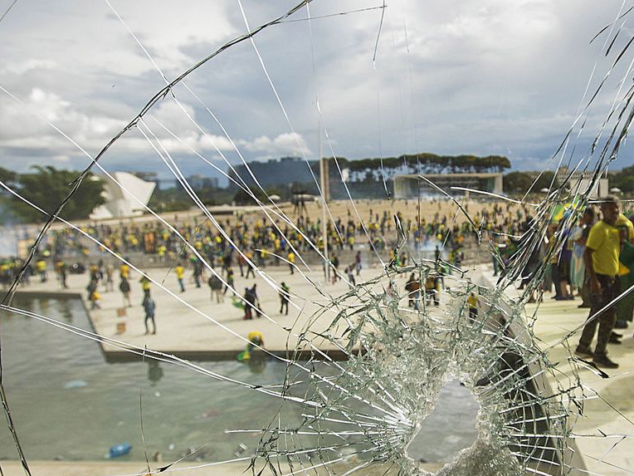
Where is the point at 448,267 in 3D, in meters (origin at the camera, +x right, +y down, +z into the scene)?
(0.57, 0.12, 1.93)

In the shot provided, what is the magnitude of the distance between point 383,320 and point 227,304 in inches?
200

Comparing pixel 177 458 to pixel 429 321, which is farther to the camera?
pixel 177 458

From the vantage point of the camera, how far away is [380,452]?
204 centimetres

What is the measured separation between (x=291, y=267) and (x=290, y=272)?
0.41ft

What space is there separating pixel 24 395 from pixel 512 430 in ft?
27.9

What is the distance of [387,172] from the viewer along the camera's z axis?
7.08 ft

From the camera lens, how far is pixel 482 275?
2.01m

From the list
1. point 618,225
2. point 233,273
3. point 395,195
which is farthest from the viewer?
point 233,273

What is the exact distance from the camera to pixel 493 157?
191 centimetres

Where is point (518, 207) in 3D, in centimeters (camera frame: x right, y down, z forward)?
(88, -14, 189)

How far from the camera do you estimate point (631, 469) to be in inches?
74.7

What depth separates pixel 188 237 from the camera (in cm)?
252

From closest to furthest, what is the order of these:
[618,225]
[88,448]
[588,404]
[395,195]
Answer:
[395,195] → [588,404] → [618,225] → [88,448]

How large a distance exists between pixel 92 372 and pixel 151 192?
784 cm

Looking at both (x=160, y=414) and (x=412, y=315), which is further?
(x=160, y=414)

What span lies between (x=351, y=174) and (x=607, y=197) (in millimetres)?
1162

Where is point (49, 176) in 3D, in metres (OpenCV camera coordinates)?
(-1.32, -0.31, 3.01)

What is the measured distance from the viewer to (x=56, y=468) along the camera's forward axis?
17.2 feet

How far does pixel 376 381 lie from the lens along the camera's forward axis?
6.60 ft

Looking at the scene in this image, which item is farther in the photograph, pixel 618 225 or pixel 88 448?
pixel 88 448

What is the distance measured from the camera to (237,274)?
21.1ft

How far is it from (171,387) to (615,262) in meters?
7.26
